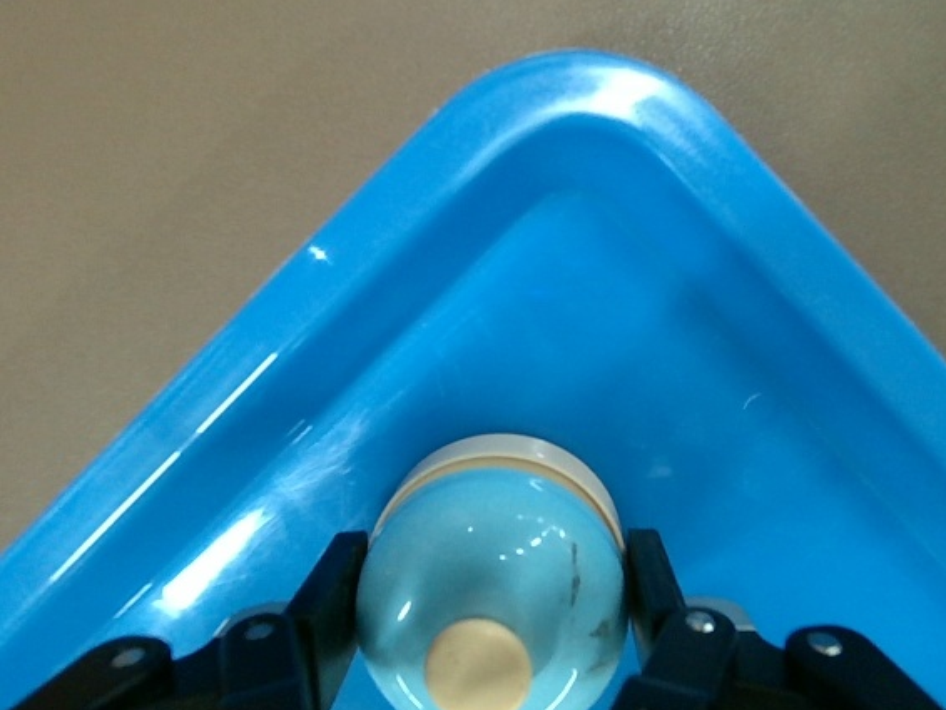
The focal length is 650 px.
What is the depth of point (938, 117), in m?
0.152
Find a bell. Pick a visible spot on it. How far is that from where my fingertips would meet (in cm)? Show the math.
Where the fingertips would meet: at (496, 557), depth ≈ 16.4 cm
Bell: at (493, 562), depth ≈ 12.2 cm
Ahead = object depth - fingertip depth = 12.2 - 16.4 = -4.2 cm
Right of the fingertips ≈ 0.2 cm
Down from the fingertips ≈ -1.4 cm
Straight-line distance = sqrt(ahead^2 + right^2 + down^2) = sqrt((-4.2)^2 + 0.2^2 + (-1.4)^2) = 4.4 cm
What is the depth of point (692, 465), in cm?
16.0
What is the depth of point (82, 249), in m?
0.163
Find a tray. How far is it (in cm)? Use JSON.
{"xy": [704, 219], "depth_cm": 13.0}
